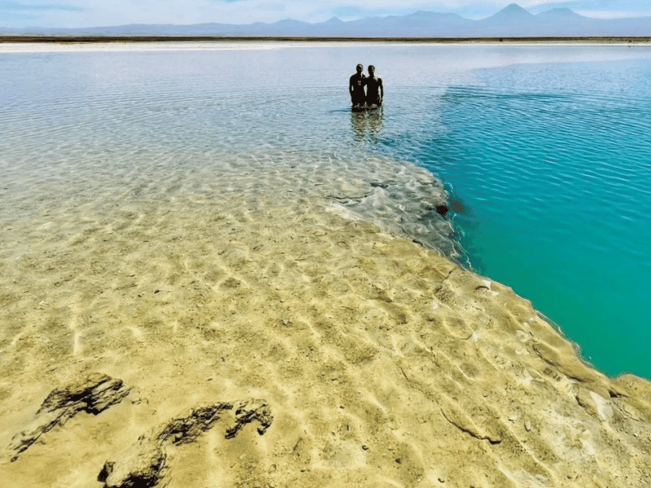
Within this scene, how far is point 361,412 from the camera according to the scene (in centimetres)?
401

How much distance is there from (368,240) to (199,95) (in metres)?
21.2

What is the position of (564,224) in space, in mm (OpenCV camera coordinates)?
(5541, -466, 8426)

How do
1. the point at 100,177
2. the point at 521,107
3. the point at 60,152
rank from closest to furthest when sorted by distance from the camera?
the point at 100,177 < the point at 60,152 < the point at 521,107

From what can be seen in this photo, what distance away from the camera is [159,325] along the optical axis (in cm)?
518

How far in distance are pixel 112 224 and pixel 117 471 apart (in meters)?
6.09

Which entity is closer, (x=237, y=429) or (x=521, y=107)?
(x=237, y=429)

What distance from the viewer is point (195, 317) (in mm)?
5337

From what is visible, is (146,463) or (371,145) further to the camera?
(371,145)

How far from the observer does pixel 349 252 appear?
22.9 feet

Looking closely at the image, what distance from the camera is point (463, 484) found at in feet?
11.0

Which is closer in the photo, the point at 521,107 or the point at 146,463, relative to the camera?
the point at 146,463

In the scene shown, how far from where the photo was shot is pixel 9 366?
4.48m

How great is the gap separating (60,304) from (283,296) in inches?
131

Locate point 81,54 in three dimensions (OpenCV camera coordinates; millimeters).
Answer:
(-38306, -29763, 57733)

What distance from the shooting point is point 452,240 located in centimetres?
774

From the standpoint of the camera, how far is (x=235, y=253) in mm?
6929

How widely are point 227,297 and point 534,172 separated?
10208 mm

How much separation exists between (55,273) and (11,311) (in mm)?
1004

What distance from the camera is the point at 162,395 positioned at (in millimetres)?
4110

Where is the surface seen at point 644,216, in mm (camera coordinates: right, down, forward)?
(7459, -641, 8492)

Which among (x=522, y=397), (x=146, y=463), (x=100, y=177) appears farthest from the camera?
(x=100, y=177)

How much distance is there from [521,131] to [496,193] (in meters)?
7.50
